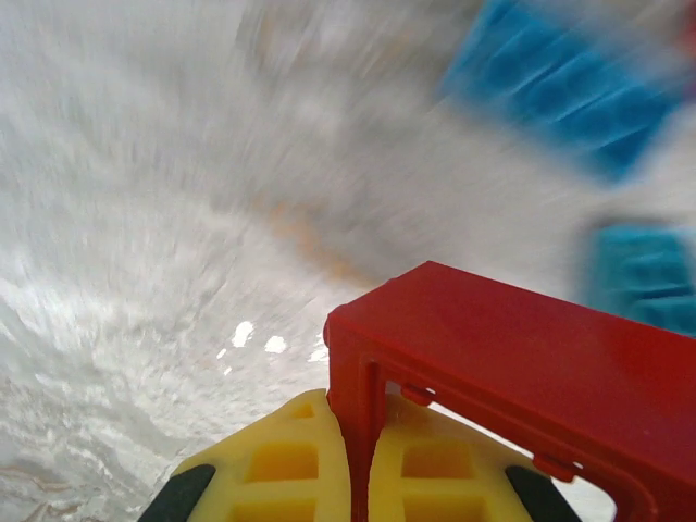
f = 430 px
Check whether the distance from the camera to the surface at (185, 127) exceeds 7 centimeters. yep
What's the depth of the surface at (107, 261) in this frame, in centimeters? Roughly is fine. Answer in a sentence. The distance from the camera to the surface at (107, 261) is 16 centimeters.
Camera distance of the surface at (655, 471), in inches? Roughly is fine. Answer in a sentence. From where the picture was taken, the surface at (655, 471) is about 2 inches away.
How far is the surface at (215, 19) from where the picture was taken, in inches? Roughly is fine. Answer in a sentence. The z-distance from the camera to the surface at (215, 19) is 6 inches.
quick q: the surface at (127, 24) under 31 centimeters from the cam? yep
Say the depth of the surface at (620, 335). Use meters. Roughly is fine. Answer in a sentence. In this image, the depth of the surface at (620, 335) is roughly 0.07 meters.
